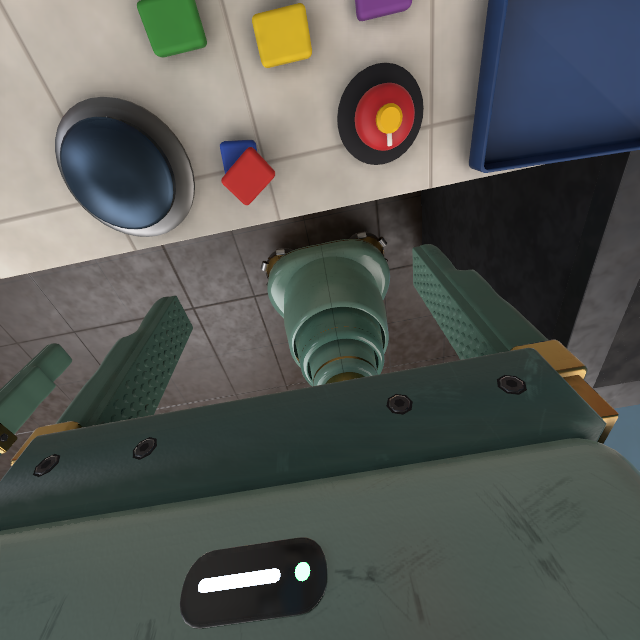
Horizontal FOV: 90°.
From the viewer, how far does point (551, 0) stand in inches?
12.18

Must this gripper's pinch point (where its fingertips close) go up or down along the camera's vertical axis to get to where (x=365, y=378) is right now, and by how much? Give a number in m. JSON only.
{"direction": "down", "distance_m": 0.027}

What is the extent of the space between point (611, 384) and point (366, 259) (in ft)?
2.402

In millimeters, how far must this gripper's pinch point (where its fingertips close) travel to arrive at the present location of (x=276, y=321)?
1426

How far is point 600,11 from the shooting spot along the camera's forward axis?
1.037 ft

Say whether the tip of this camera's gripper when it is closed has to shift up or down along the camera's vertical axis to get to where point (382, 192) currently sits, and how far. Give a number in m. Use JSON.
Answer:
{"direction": "up", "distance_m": 0.149}

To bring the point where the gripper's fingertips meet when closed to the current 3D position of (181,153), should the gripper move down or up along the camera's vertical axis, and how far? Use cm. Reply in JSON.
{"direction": "up", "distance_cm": 17.6}

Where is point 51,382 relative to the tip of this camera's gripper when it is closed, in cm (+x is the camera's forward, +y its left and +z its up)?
(8.4, 18.9, -6.1)

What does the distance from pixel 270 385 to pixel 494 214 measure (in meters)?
1.404

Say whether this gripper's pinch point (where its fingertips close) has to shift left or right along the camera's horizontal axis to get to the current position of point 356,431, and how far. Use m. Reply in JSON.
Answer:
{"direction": "right", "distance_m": 0.018}

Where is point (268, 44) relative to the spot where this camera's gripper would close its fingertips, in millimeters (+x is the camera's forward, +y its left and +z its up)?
(154, 39, 252)

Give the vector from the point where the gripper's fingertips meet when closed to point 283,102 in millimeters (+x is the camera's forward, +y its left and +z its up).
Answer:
(195, 29, 224)

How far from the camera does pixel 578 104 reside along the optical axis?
36.0 centimetres

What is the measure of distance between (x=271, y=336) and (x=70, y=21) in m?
1.361

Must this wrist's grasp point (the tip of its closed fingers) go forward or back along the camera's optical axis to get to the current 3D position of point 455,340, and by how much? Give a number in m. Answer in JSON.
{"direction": "back", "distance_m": 0.043}

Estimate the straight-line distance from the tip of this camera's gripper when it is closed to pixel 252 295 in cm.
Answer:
136.0

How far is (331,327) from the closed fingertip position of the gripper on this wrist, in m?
0.712

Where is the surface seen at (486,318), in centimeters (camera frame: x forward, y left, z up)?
(9.3, -4.9, 0.0)

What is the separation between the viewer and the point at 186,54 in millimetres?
320

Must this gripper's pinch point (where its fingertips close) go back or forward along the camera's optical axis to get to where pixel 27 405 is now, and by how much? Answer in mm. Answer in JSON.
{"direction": "forward", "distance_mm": 64}
